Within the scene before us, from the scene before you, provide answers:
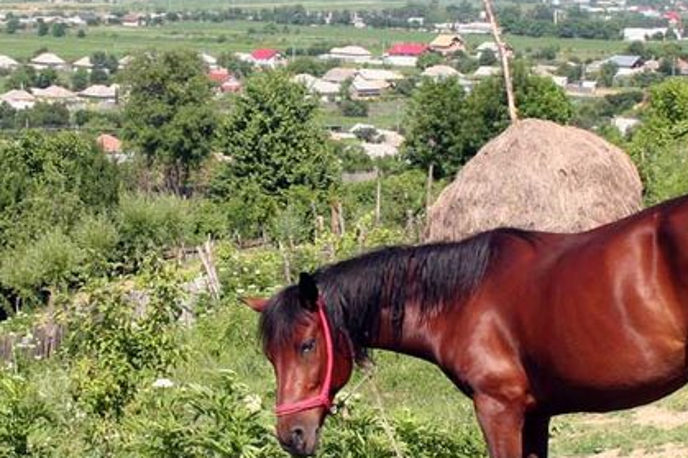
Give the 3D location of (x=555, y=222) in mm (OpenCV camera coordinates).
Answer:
(2608, -80, 18865)

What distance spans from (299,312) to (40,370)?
9528 millimetres

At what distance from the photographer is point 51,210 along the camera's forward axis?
2251 inches

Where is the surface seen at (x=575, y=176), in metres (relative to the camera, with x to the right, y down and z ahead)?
(2.93, -0.66, 19.40)

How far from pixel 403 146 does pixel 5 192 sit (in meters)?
16.1

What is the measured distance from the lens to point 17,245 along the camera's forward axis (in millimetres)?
51855

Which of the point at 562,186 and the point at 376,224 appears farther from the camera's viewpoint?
the point at 376,224

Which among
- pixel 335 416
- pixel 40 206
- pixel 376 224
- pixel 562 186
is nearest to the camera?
pixel 335 416

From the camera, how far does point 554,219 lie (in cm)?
1896

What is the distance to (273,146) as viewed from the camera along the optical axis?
6621 cm

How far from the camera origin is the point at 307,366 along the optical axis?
742 centimetres

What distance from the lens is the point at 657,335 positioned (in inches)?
280

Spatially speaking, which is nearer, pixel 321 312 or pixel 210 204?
pixel 321 312

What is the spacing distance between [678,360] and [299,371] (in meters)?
1.80

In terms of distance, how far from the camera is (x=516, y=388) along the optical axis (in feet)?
24.1

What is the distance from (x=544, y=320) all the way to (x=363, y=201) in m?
39.8

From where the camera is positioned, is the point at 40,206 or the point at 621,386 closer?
the point at 621,386

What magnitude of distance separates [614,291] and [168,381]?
535 centimetres

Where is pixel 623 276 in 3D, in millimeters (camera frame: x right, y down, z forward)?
(1298, 222, 7122)

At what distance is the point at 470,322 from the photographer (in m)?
7.46

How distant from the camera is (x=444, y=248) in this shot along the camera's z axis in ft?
25.0

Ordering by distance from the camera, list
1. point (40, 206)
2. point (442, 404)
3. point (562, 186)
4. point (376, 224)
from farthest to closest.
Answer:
point (40, 206) → point (376, 224) → point (562, 186) → point (442, 404)

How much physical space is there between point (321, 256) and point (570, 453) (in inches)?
354
